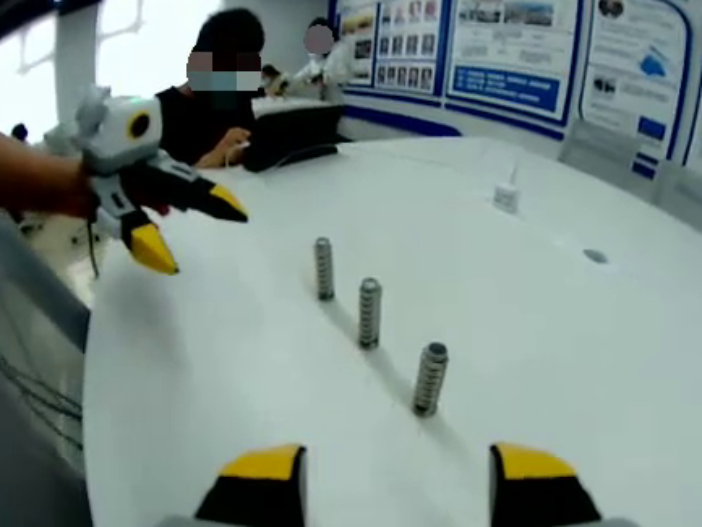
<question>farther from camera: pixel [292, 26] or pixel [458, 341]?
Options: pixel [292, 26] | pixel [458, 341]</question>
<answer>pixel [292, 26]</answer>
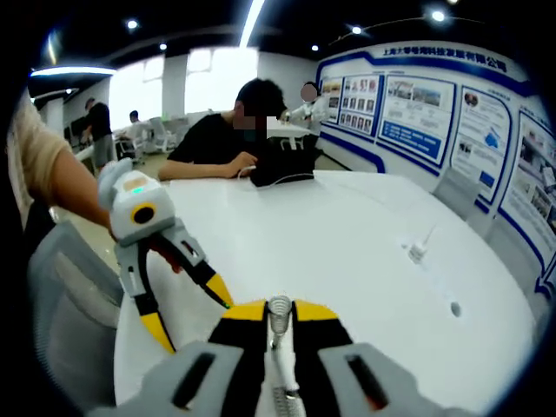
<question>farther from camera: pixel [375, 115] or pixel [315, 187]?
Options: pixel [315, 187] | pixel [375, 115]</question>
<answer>pixel [375, 115]</answer>
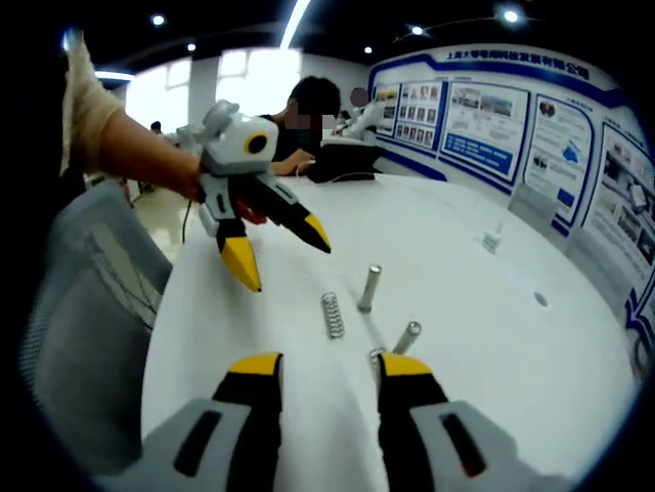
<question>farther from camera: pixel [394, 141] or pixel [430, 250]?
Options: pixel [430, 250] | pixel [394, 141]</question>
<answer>pixel [394, 141]</answer>
